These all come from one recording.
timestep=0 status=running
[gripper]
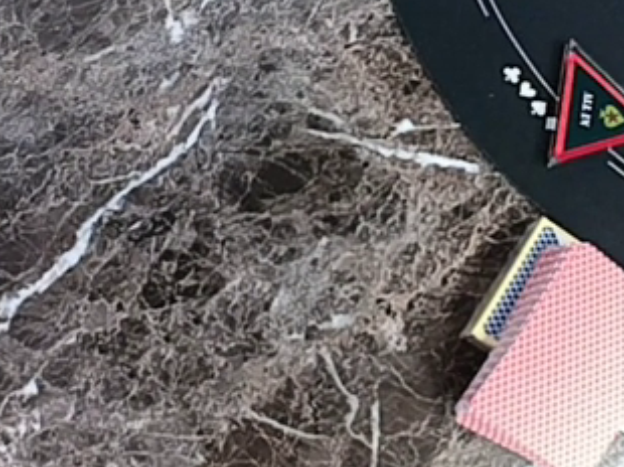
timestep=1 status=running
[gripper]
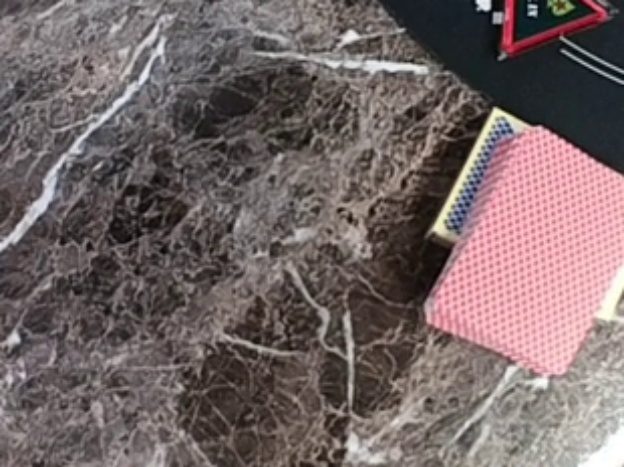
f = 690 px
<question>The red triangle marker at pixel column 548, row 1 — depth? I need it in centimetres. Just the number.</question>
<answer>31.9</answer>
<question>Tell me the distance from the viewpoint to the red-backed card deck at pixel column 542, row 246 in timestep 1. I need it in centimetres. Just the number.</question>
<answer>27.5</answer>
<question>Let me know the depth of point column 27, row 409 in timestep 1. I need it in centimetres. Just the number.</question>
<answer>31.0</answer>
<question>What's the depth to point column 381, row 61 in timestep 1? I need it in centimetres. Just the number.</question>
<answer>32.5</answer>
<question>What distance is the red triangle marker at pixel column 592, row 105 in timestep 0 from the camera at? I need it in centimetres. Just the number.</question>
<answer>33.0</answer>
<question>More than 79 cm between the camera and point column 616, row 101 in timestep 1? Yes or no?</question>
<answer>No.</answer>
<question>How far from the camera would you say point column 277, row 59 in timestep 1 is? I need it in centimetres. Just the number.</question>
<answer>32.8</answer>
